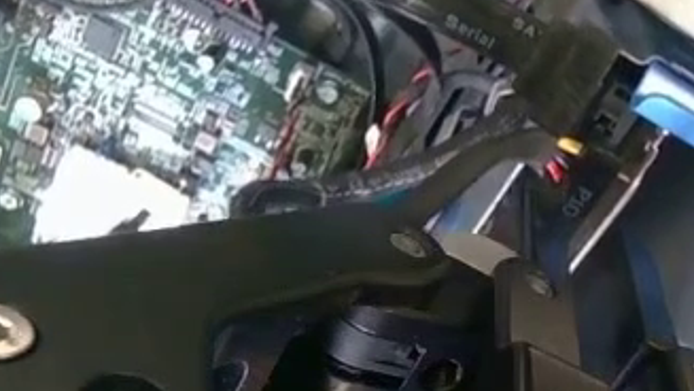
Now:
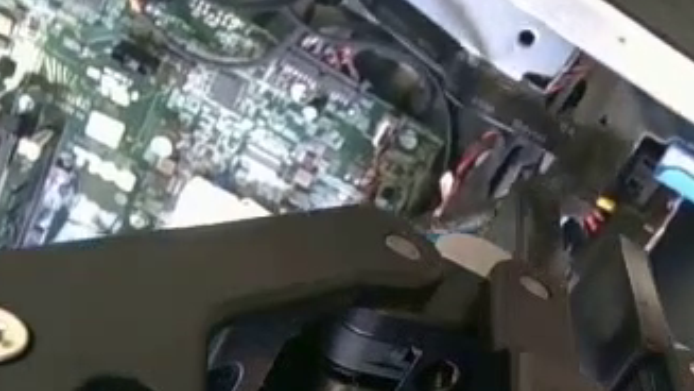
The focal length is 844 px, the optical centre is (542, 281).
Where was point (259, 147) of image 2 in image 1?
[150, 107]
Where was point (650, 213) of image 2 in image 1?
[624, 157]
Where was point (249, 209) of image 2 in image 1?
[143, 182]
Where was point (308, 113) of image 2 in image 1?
[205, 64]
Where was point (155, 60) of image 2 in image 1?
[10, 3]
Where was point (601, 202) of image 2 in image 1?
[564, 144]
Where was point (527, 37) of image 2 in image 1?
out of view
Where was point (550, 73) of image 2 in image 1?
out of view
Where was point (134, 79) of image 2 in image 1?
out of view
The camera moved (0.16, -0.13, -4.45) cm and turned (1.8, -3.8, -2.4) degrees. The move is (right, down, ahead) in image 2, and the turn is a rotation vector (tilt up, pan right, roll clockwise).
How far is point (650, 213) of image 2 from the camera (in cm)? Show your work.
Match in image 1: (624, 157)
Lens distortion: small
Without the rotation = (624, 157) rotated by (-1.8, 3.8, 2.4) degrees = (685, 188)
Parallax in x = 685 - 650 = 35 px
Pixels from centre = 685 - 542 = 143 px
Depth = (focal length · move right - pixels from centre · move ahead) / parallax = (844 · 0.16 - 143 · (-4.45)) / 35 = (135.04 - (-636.35)) / 35 = 771.39 / 35 = 22.0 cm
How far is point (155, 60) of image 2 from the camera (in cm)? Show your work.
Match in image 1: (10, 3)
Lens distortion: too large to triangulate
Estimated depth ≈ 33.2 cm
